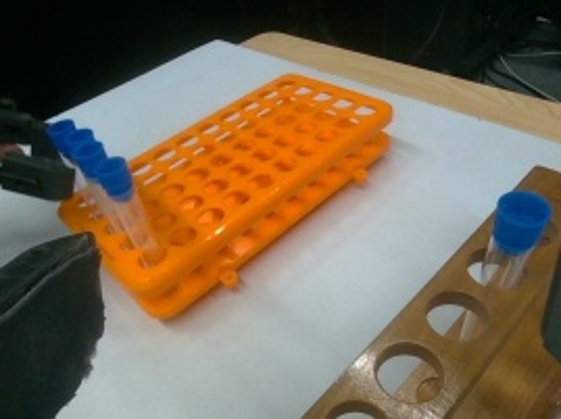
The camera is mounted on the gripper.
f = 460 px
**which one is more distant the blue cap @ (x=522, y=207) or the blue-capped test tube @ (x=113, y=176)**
the blue-capped test tube

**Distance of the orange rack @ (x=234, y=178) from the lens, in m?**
about 0.315 m

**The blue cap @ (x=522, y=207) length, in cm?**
about 2.1 cm

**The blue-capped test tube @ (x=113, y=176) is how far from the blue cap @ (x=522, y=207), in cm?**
about 17.6 cm

